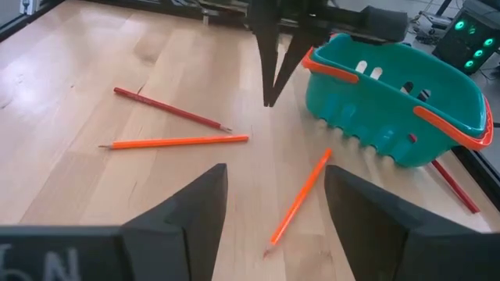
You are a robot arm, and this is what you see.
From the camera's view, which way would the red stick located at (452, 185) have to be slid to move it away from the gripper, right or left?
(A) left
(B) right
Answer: B
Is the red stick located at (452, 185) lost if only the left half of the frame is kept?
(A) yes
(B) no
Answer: A
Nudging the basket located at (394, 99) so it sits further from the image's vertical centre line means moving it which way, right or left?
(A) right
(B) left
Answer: A
